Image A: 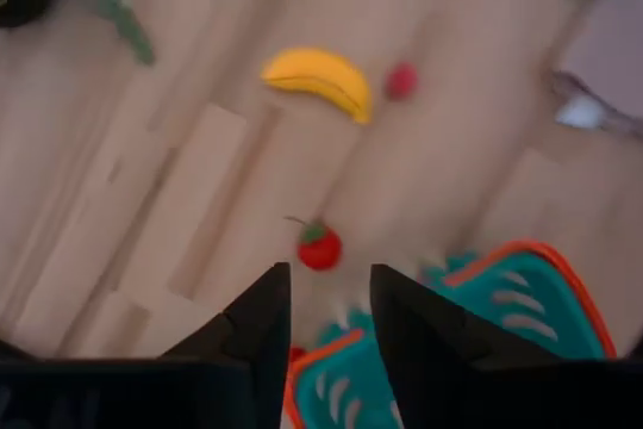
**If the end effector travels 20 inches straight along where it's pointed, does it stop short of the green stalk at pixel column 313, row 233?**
no

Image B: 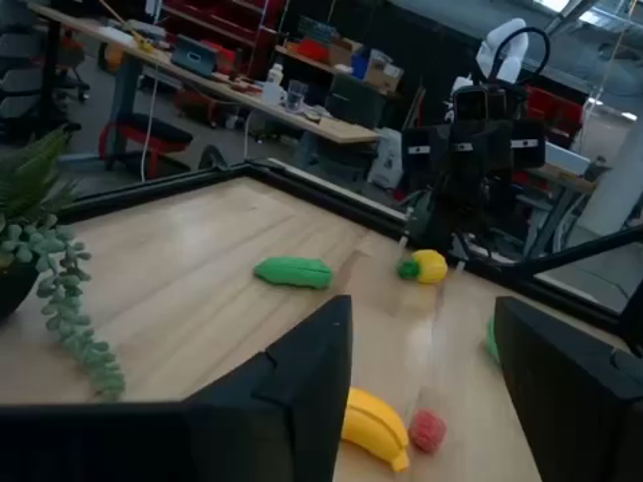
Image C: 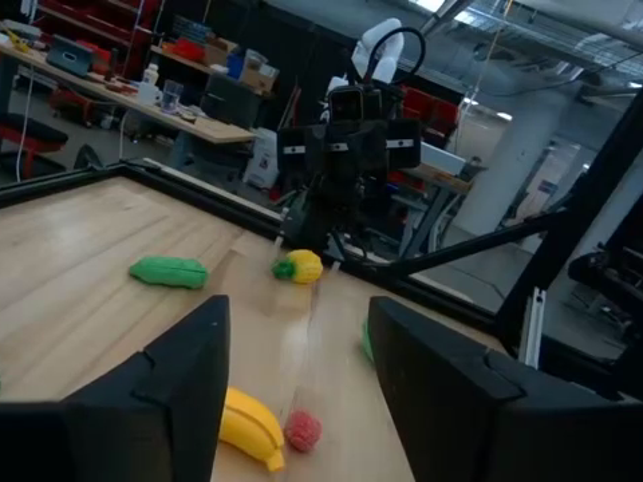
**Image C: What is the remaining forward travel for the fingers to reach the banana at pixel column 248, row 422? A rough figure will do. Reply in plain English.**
Projected onto the approach axis, the distance from the fingertips to the banana at pixel column 248, row 422 comes to 6 inches.

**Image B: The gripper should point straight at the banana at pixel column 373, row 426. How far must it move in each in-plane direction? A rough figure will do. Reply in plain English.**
To line the gripper up with the banana at pixel column 373, row 426, it should move 1 inch left and 7 inches down.

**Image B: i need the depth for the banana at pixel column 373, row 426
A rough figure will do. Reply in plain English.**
Measured from the camera, the banana at pixel column 373, row 426 is 12 inches away.

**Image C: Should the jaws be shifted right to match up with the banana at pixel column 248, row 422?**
no

